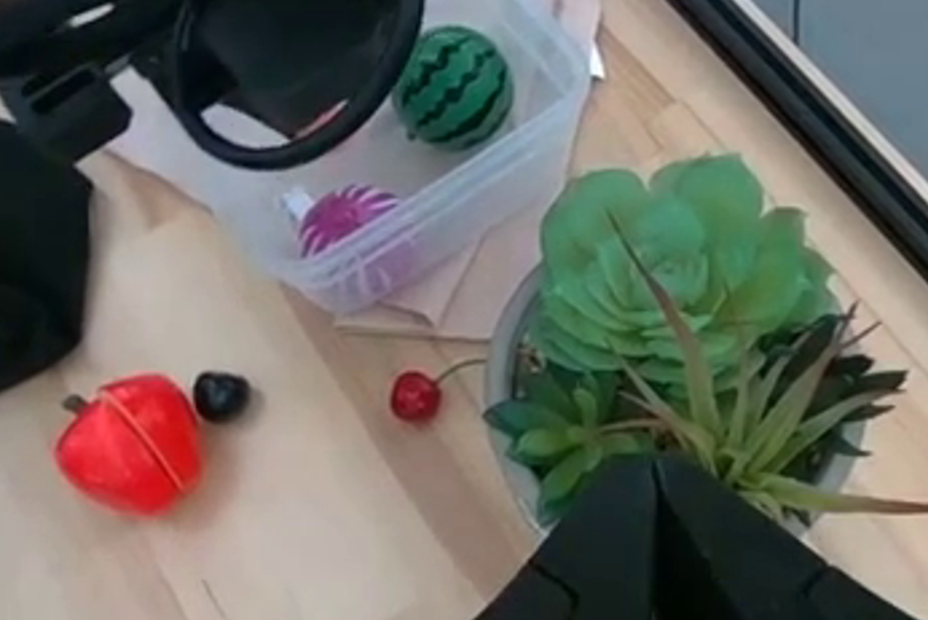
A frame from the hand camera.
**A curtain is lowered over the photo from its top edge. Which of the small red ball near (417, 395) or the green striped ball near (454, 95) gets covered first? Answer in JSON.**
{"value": "the green striped ball"}

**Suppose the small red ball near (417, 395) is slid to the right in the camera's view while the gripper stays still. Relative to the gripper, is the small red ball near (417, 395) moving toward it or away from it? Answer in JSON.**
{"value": "toward it"}

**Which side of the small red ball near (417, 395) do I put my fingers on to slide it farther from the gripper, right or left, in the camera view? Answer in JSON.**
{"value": "right"}

